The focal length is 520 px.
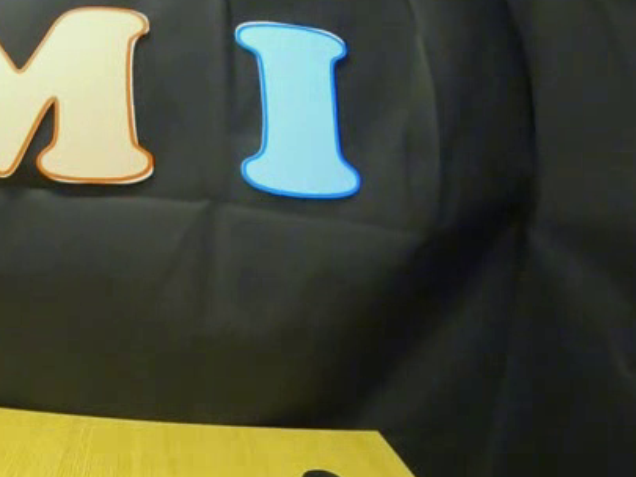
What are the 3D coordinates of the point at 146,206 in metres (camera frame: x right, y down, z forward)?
(-0.206, -0.047, 0.617)

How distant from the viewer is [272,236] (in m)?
0.674

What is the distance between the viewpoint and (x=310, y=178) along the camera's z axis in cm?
69.4

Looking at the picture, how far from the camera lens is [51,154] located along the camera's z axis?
0.577 m

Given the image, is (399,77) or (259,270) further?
(399,77)

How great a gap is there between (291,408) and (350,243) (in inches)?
10.61

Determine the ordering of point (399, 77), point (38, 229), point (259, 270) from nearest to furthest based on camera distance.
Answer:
point (38, 229), point (259, 270), point (399, 77)

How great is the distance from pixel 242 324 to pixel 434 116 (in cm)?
47.6

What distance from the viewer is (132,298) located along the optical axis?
2.008 ft

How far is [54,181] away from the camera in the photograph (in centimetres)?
57.8

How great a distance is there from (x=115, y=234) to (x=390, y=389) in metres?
0.470

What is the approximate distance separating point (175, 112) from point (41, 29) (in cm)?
21.9

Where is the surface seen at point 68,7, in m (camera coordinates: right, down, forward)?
(-0.271, -0.380, 0.601)

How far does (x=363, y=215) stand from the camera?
725 mm

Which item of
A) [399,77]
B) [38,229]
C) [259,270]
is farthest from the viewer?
[399,77]

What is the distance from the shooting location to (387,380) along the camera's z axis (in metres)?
0.760

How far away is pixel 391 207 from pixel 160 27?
40.2 centimetres

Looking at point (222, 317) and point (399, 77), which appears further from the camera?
point (399, 77)

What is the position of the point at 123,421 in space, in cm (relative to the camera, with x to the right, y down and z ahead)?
(-24.2, 26.4, 58.5)

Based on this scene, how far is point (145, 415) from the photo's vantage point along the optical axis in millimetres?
625

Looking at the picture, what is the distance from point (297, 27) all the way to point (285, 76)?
10.5 cm

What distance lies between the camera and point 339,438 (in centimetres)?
69.0

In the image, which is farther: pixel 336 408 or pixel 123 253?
pixel 336 408
